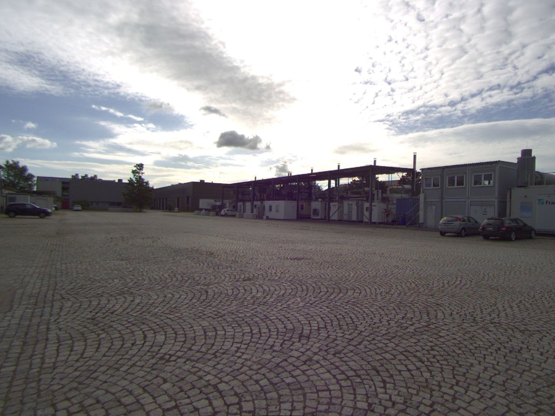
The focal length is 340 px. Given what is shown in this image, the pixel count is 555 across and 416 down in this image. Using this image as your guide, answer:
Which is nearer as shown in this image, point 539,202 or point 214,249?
point 214,249

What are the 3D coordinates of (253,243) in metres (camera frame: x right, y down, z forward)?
(-0.93, 1.33, 13.42)

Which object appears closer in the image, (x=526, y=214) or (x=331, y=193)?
(x=526, y=214)

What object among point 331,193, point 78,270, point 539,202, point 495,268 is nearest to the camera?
point 78,270

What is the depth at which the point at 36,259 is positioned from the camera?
9289 mm

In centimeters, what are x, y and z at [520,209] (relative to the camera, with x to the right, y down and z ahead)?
(1932, 8, 2661)

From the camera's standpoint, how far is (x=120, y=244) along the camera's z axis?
12571 mm

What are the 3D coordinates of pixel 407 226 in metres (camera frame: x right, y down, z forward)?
(12.23, 1.66, 31.76)

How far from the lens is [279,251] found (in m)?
11.0

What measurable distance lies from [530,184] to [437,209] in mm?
8064

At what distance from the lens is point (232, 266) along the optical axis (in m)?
8.05

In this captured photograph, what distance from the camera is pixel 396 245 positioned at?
13264mm

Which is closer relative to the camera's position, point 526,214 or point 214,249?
point 214,249

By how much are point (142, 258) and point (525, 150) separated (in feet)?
98.5

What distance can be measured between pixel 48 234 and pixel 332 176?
153 ft

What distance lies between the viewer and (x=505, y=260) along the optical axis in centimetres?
976

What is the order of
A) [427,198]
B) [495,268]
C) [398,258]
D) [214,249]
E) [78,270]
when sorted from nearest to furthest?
[78,270]
[495,268]
[398,258]
[214,249]
[427,198]

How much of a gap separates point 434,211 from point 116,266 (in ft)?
103

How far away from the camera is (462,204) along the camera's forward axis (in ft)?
100.0

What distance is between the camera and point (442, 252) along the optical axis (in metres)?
11.4

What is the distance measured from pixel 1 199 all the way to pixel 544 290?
2919 inches

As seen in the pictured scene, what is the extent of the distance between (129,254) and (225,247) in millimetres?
3277

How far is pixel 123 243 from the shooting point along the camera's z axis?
12820mm
